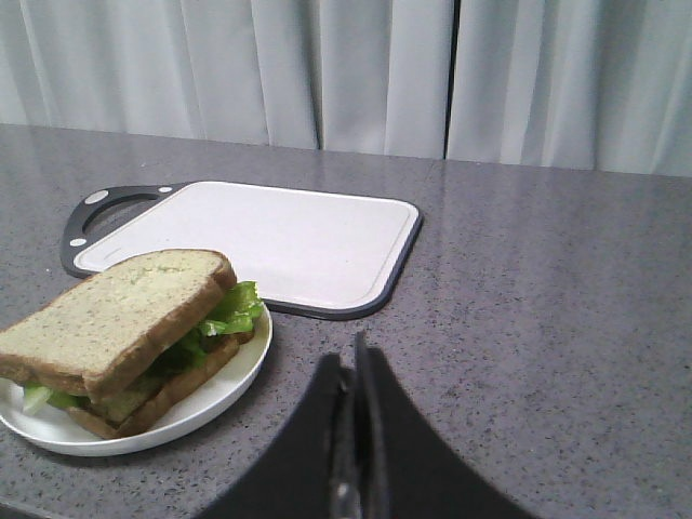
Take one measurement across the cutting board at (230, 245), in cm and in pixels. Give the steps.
Physical size ≈ 35.8 cm
Opposite edges: (65, 228), (403, 263)
Size in the image = √((403 − 65)² + (263 − 228)²) = 340 px
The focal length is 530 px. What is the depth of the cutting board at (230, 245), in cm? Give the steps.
Depth = focal length × physical size / size in the image = 530 × 35.8 / 340 = 55.8 cm
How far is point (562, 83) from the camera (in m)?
0.683
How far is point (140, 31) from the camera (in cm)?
83.5
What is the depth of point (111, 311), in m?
0.334
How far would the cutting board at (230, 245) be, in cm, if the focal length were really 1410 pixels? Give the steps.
Depth = focal length × physical size / size in the image = 1410 × 35.8 / 340 = 148.5 cm
